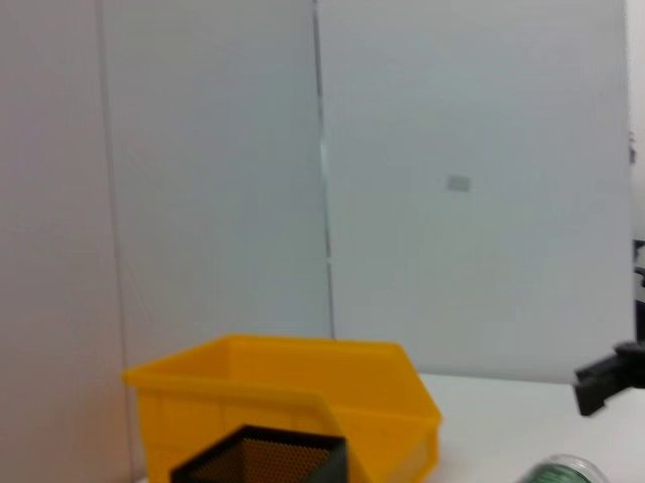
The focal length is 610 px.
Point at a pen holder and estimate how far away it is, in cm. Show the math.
Location: (263, 458)
Edges: (199, 454), (347, 454)
Apparent size = 347 - 199 = 148 px
Physical size ~ 8.3 cm
Depth = focal length * physical size / apparent size = 610 * 8.3 / 148 = 34.2 cm
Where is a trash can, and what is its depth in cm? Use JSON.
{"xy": [293, 404], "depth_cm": 41.7}
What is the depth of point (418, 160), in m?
0.854
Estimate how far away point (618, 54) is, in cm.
74.2
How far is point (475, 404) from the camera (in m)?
0.728
